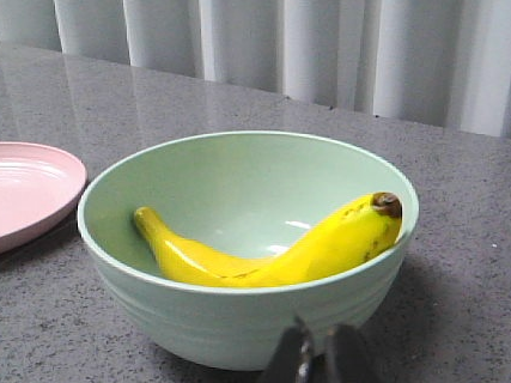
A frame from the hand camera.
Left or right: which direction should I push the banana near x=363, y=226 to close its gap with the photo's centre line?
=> Left
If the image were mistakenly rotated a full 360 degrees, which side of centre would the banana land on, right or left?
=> Right
